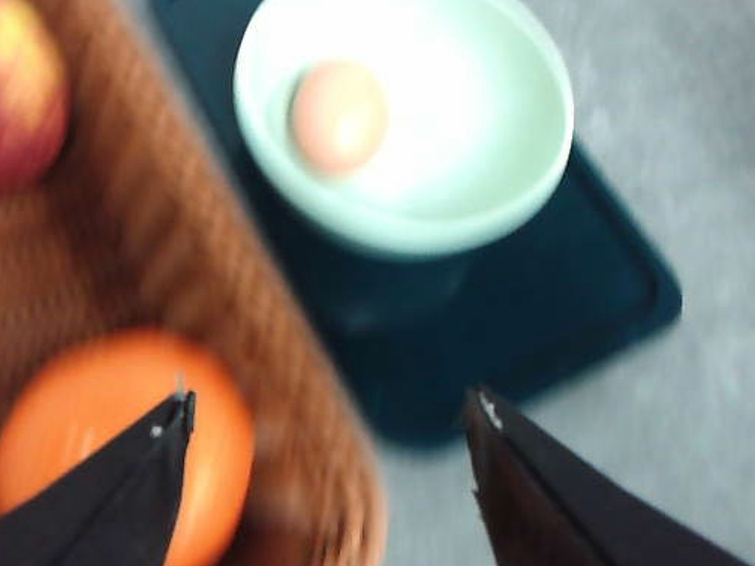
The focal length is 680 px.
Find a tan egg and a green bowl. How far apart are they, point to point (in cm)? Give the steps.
Tan egg: at (340, 116), depth ≈ 29.5 cm
Green bowl: at (475, 113), depth ≈ 32.4 cm
Difference across the image ≈ 6.5 cm
Depth difference = 32.4 - 29.5 = 2.9 cm
Distance = √(difference across the image² + depth difference²) = √(6.5² + 2.9²) = 7.1 cm
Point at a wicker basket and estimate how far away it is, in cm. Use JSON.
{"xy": [140, 232], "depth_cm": 26.3}
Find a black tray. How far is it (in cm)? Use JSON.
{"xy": [587, 294], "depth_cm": 31.6}
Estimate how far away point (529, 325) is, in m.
0.305
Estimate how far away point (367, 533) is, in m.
0.202
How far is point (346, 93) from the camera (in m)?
0.298
